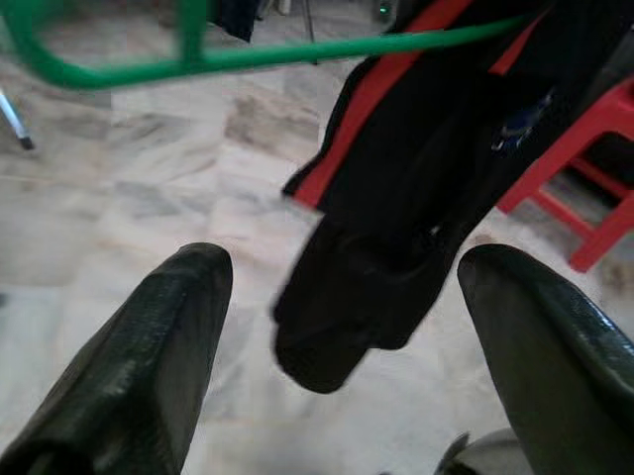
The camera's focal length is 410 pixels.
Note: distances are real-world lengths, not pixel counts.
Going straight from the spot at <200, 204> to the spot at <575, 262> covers 112 centimeters.
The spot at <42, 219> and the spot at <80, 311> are 26 centimeters apart.
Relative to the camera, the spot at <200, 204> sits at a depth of 104 centimeters.
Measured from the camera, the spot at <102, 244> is 91 centimeters away.
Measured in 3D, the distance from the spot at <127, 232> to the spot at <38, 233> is 19 centimeters.
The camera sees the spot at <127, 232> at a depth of 94 centimeters.
